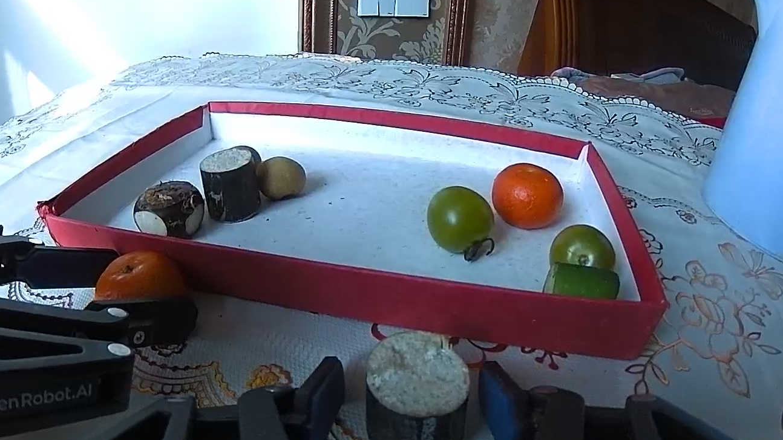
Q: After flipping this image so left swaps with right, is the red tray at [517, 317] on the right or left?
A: Left.
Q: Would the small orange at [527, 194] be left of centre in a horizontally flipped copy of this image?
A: Yes.
